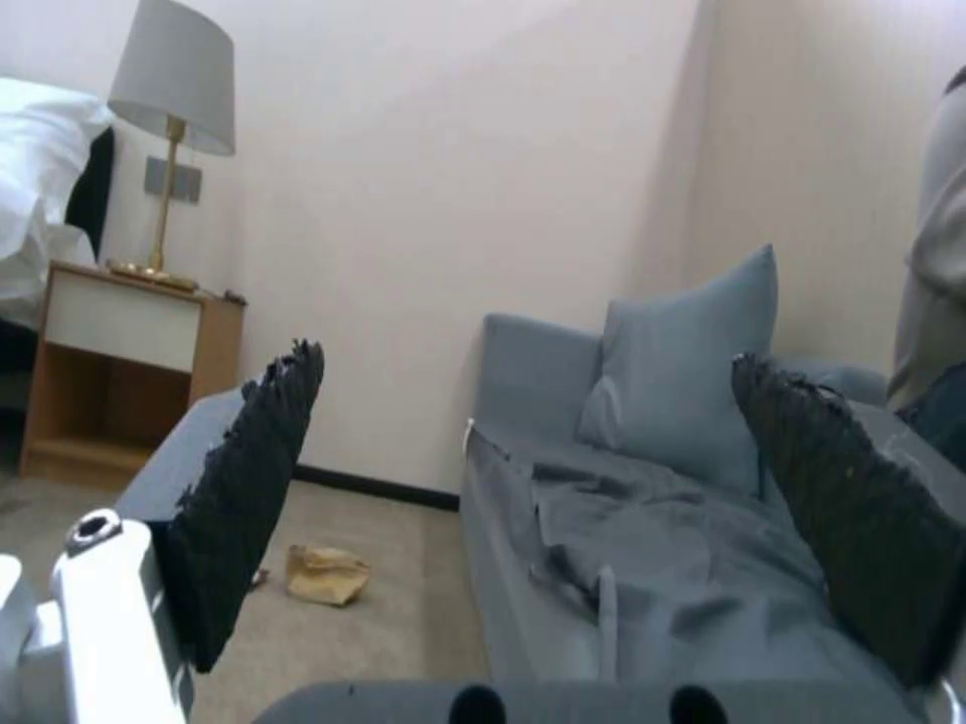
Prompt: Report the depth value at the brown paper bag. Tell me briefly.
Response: Estimated at 1.084 meters.

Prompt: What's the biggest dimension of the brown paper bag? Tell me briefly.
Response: Roughly 0.172 meters.

